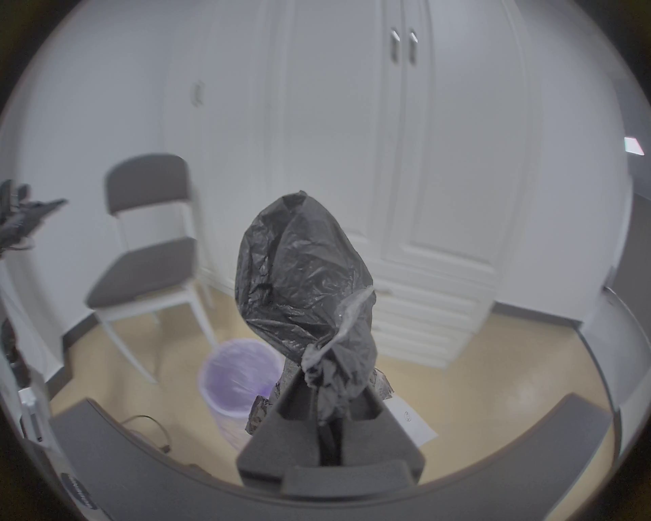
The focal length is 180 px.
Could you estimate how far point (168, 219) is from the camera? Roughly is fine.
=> 90 cm
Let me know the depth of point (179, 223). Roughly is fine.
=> 87 cm
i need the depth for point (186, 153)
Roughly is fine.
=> 63 cm
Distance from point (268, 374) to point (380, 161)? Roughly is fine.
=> 67 cm
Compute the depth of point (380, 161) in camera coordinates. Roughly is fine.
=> 41 cm
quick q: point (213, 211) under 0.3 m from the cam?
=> nope
